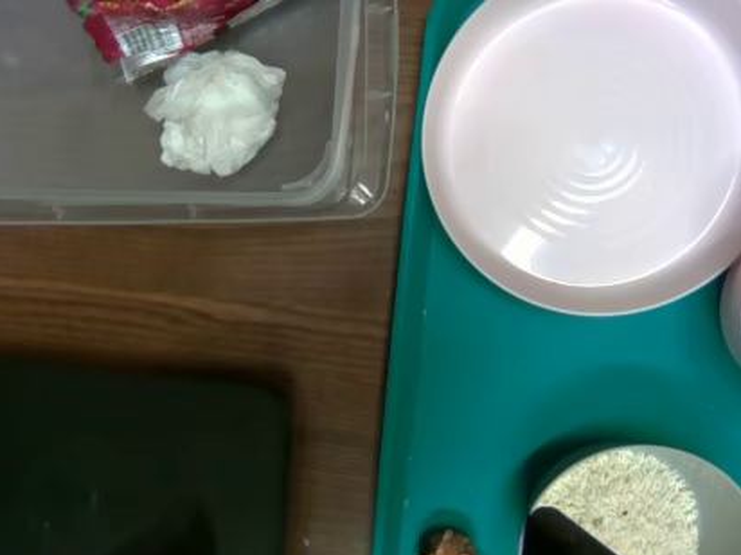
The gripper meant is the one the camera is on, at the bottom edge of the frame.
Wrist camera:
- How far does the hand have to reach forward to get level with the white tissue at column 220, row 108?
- 25.1cm
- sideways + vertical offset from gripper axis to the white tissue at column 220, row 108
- Left 7.8cm, up 4.0cm
